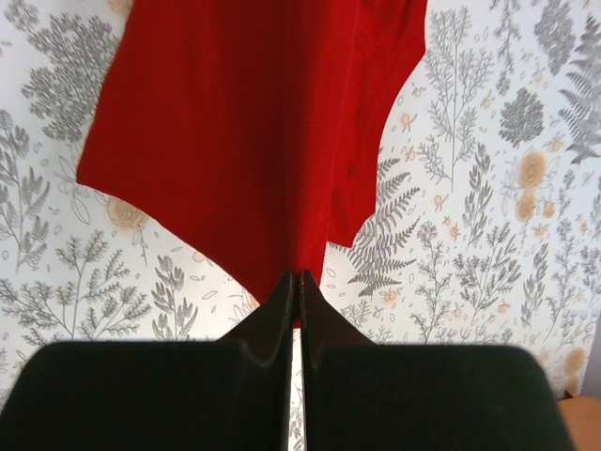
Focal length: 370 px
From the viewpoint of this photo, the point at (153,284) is 29.2 cm away.
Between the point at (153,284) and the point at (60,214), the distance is 8.3 cm.
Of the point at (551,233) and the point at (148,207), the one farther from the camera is the point at (551,233).
